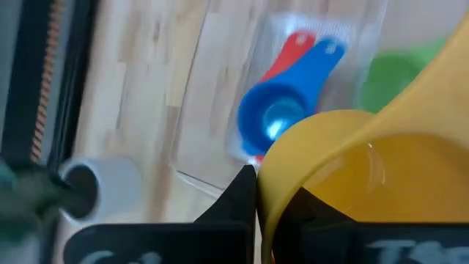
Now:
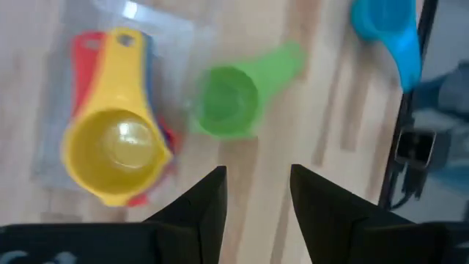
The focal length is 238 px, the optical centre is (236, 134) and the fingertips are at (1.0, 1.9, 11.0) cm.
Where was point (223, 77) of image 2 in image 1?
[396, 65]
